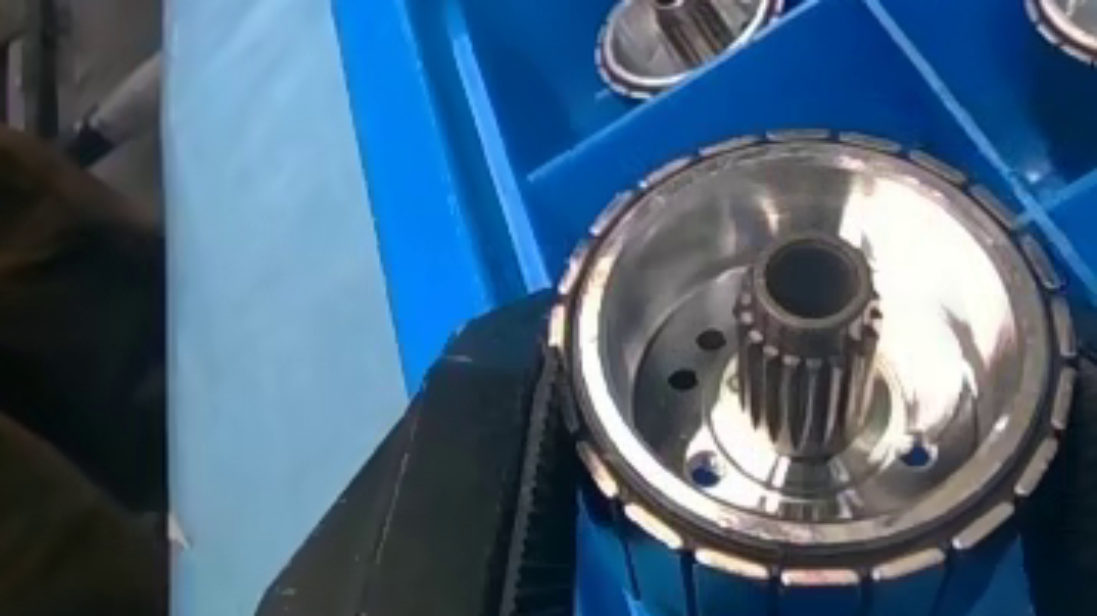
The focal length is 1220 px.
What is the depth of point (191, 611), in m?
0.21
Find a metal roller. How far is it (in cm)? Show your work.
Location: (813, 341)
Opposite edges: (579, 450), (1073, 340)
Apparent size = sqrt((1073 - 579)^2 + (450 - 340)^2) = 506 px
Physical size: about 3.5 cm
Depth = focal length * physical size / apparent size = 1220 * 3.5 / 506 = 8.4 cm
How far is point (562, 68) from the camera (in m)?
0.22
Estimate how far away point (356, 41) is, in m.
0.19
